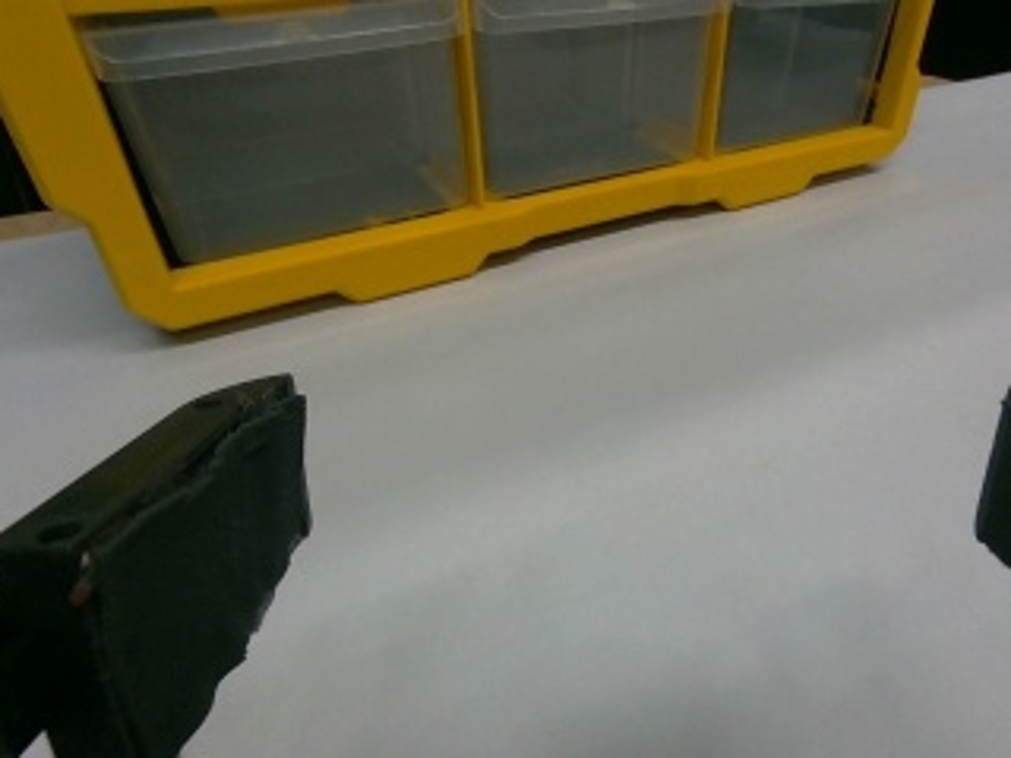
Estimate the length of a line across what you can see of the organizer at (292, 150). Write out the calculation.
Physical span ≈ 36.2 cm
Edge pixels: (30, 164), (854, 164)
Span in the image = 854 - 30 = 824 px
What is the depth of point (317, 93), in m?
0.24
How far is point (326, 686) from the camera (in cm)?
14.7
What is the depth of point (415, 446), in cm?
21.0
